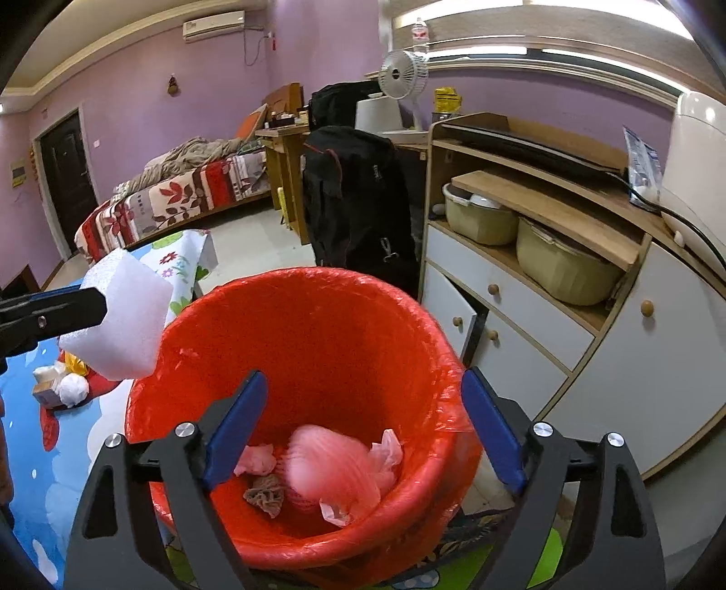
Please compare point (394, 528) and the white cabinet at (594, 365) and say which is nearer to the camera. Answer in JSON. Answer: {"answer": "point (394, 528)"}
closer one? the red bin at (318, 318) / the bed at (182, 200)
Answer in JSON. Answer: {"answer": "red bin"}
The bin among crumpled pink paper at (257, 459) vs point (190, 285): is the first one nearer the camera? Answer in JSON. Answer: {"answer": true}
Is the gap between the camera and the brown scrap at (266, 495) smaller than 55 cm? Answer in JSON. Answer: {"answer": true}
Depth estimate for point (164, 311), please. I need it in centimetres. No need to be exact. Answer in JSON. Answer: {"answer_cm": 14}
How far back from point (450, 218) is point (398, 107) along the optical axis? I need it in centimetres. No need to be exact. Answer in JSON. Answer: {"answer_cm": 16}
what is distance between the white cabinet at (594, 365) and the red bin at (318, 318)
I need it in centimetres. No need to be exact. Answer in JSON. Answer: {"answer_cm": 45}
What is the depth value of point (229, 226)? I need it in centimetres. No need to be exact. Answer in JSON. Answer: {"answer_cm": 207}
